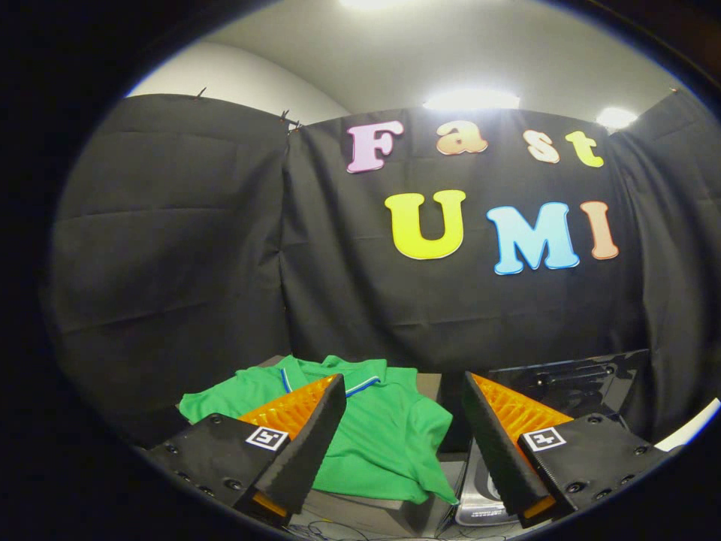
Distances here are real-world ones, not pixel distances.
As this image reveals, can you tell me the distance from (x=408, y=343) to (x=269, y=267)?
686 mm

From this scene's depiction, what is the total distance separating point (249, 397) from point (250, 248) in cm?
75.9

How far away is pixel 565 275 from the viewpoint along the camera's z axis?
725 mm

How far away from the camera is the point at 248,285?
923 mm

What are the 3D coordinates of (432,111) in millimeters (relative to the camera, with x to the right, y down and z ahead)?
(321, -976, 1003)

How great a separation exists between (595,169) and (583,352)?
1027 mm

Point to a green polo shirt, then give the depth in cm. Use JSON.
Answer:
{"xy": [375, 436], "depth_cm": 22.2}

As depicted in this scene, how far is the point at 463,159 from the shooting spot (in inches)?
36.80

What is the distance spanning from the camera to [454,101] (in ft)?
6.950

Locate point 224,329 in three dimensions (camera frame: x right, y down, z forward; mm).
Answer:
(-523, 239, 803)

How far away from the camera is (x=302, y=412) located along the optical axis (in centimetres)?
9.5

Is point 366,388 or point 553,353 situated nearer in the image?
point 366,388

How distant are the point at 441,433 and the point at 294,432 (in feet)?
0.833

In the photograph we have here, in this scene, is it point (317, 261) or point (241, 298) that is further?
point (317, 261)

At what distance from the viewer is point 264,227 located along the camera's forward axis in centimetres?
102.0

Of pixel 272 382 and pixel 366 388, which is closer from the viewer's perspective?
pixel 366 388

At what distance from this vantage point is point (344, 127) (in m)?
1.103

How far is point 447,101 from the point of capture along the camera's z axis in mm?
2136
